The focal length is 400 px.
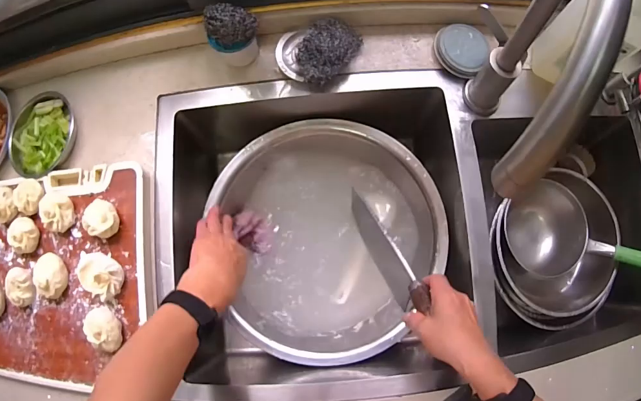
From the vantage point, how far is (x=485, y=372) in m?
0.34

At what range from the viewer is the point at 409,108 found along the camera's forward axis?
0.60 m

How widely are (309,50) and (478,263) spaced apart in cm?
33.4

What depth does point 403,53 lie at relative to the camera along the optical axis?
1.657 ft

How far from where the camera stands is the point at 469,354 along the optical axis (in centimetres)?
35.2

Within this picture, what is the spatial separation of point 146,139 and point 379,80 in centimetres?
32.8

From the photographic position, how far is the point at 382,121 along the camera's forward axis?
0.62 meters

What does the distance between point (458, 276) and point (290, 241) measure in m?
0.25

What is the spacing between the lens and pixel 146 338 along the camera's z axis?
0.974 feet

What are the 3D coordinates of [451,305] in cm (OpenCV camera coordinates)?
(13.8, 11.1, 39.3)

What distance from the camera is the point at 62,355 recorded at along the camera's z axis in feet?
1.36

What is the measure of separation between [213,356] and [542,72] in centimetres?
65.9

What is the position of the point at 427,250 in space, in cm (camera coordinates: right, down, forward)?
(15.5, 7.3, 55.4)

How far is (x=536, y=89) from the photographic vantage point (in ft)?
1.75

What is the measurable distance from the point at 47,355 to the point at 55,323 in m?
0.05

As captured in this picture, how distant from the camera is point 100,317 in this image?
1.307 feet

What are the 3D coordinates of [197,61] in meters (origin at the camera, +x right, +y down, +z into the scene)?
(-0.169, -0.192, 0.508)
